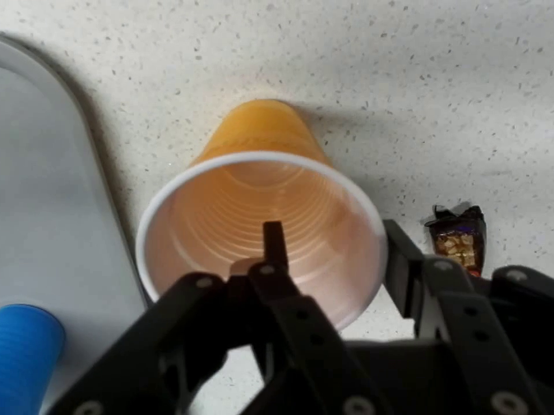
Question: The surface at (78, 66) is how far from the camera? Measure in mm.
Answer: roughly 227 mm

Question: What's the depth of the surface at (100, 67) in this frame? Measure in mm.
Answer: roughly 229 mm

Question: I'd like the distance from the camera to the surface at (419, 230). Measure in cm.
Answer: roughly 29.7 cm

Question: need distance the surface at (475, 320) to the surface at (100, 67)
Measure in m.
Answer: roughly 0.220 m

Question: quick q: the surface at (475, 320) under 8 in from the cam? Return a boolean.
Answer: true

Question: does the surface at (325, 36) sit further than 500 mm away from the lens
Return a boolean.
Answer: false

